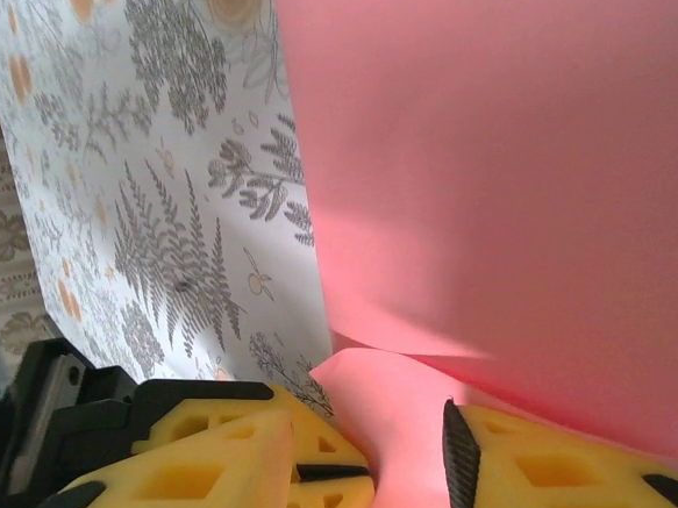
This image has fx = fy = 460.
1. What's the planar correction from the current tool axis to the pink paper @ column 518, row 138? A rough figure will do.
Move the gripper 3 centimetres right and 6 centimetres up.
